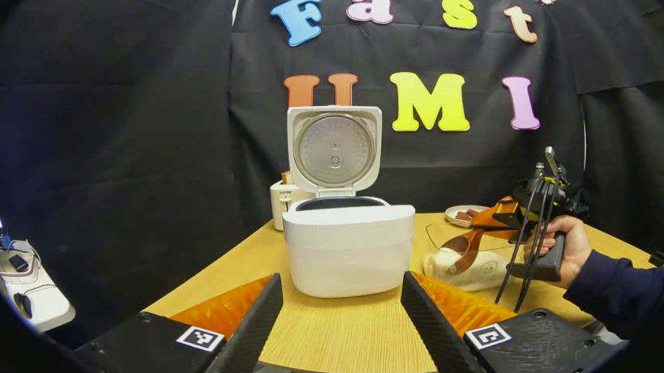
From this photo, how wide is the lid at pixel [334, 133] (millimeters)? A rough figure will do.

About 218 mm.

